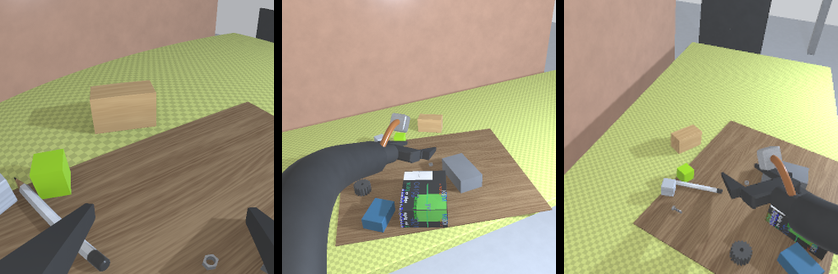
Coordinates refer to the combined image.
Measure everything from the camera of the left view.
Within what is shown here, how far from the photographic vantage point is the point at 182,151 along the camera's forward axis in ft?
0.800

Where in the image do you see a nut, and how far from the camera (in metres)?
[213,259], 0.142 metres

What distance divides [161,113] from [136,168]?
0.376 ft

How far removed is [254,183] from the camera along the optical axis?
200mm

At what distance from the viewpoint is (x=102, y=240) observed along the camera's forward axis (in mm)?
164

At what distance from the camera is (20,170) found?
23.6 centimetres

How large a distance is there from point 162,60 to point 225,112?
10.01 inches

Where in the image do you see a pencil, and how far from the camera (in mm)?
[53,218], 170 mm

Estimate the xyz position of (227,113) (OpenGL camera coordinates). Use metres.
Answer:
(0.121, 0.032, -0.304)

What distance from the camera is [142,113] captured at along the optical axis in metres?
0.278

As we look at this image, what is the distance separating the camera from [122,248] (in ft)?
0.520

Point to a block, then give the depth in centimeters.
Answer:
[51, 174], 18.7 centimeters

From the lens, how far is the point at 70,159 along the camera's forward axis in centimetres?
24.8

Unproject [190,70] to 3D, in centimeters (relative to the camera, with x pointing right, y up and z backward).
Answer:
(10.4, 13.3, -45.5)

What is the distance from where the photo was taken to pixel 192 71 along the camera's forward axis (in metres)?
0.451
